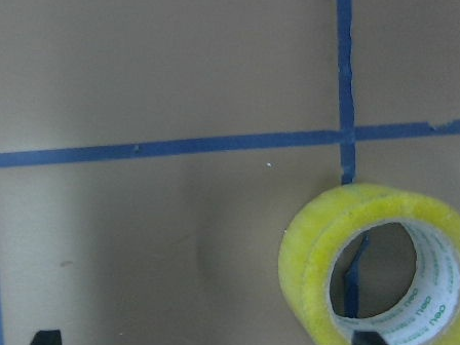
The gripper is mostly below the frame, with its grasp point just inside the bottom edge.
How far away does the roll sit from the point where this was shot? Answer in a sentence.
Along the camera's viewing axis, the roll is 0.257 m out.

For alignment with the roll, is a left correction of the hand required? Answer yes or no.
No

